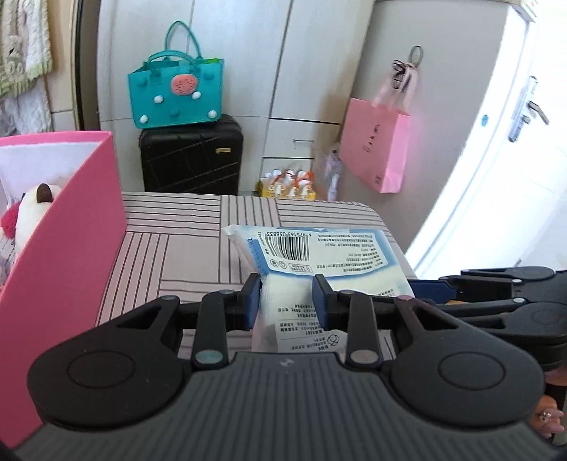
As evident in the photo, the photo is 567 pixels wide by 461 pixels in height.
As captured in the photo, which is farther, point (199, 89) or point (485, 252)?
point (485, 252)

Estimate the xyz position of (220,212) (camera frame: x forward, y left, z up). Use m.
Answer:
(0.308, 0.077, 0.007)

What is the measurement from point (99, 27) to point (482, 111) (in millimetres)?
1219

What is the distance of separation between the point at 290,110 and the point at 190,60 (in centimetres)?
51.6

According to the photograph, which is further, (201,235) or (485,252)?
(485,252)

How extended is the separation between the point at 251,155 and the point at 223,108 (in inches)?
10.03

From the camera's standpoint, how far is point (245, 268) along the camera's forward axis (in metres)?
0.25

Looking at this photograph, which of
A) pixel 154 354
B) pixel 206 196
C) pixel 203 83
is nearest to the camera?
pixel 154 354

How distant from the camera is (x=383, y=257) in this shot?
0.669ft

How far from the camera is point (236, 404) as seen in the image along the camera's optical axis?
0.136 ft

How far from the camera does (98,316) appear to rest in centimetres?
17.2

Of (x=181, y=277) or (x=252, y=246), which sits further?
(x=181, y=277)

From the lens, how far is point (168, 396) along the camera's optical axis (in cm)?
4.1

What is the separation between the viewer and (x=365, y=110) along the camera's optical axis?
850 mm

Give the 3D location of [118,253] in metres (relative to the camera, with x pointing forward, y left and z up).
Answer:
(0.228, 0.168, -0.035)

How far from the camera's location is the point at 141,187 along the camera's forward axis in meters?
1.05

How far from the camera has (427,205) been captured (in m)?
0.69

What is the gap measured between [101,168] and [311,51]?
3.199ft

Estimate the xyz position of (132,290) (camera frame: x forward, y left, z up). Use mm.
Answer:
(202, 136, -65)

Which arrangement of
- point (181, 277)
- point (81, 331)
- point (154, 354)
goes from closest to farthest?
point (154, 354) → point (81, 331) → point (181, 277)

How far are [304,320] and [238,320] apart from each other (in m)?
0.06

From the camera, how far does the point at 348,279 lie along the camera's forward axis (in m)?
0.18

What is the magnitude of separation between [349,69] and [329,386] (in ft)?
3.89
